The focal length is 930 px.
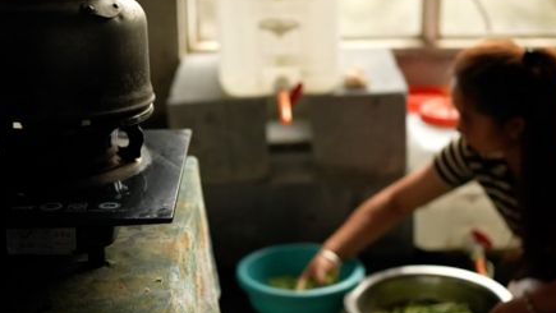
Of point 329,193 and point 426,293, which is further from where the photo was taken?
point 329,193

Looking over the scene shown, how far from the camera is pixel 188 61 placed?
11.7ft

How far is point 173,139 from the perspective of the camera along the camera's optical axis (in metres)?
2.04

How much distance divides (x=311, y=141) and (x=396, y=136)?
0.31 m

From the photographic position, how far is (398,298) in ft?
9.29

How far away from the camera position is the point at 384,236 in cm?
338

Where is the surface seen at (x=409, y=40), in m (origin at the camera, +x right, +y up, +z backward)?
(0.53, 0.47, -3.72)

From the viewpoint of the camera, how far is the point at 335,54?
329 centimetres

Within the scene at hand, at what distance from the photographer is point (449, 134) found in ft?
10.8

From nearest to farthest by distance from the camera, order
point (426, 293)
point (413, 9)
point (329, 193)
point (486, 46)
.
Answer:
point (486, 46)
point (426, 293)
point (329, 193)
point (413, 9)

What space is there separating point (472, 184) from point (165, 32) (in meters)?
1.28

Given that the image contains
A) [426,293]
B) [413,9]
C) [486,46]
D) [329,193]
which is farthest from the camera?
[413,9]

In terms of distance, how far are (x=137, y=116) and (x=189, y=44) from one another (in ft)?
6.64

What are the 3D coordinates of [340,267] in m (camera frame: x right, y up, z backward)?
(0.20, -0.36, -3.00)

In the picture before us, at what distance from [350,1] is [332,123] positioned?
2351 mm

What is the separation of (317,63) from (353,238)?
33.1 inches

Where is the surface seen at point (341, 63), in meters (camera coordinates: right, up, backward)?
(0.24, 0.35, -3.50)

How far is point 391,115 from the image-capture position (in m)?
3.24

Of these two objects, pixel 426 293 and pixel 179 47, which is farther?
pixel 179 47

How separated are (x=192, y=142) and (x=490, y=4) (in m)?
2.45

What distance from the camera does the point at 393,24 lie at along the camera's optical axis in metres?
4.73

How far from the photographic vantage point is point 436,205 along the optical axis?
11.2ft
